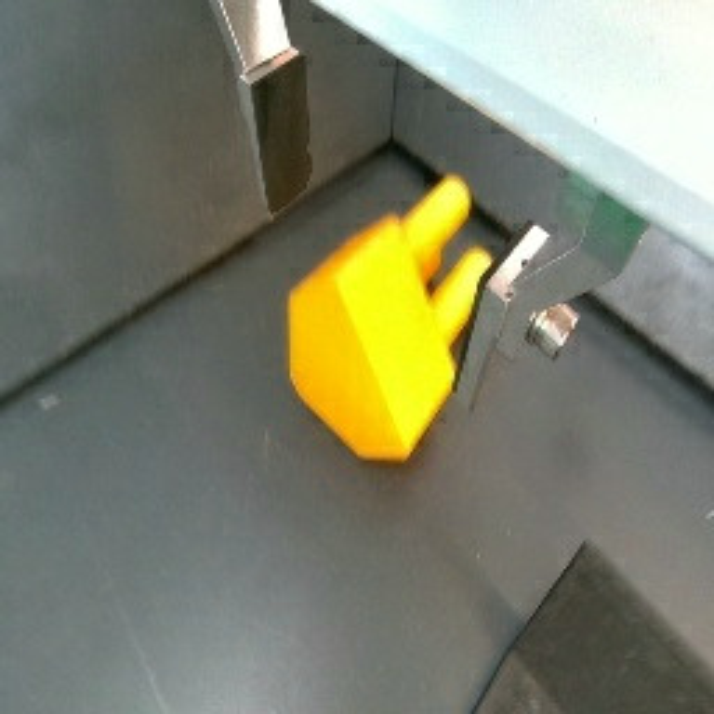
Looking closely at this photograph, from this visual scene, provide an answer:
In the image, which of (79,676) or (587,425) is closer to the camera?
(79,676)

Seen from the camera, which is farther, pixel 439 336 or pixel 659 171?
pixel 439 336

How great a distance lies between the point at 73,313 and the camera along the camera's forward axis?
0.213 metres

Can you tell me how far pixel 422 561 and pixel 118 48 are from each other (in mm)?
235

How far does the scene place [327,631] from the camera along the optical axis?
0.165 metres

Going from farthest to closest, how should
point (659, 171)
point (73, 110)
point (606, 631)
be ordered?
point (73, 110) > point (606, 631) > point (659, 171)

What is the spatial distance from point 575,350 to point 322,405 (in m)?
0.142

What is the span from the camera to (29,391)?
21.0 cm

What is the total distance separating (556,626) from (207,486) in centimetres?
14.3

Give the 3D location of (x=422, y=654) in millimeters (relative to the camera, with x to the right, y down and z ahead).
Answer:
(28, 84, 162)

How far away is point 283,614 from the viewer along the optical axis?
0.167 m

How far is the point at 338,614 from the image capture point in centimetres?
16.8

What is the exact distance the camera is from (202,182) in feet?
0.793

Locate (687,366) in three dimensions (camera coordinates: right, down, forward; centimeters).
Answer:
(17.1, 0.4, 21.8)

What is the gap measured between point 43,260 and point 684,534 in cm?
30.7

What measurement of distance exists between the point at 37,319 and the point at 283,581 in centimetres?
15.0

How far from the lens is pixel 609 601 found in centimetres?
14.1

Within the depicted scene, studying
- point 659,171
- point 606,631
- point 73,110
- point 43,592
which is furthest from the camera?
point 73,110

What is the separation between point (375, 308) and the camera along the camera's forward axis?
6.52 inches

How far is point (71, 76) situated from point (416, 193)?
0.201 m

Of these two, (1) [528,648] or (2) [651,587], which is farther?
(2) [651,587]

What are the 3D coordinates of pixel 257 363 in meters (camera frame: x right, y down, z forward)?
(-0.047, 0.003, 0.223)

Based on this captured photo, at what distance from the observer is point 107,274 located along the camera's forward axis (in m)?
0.220
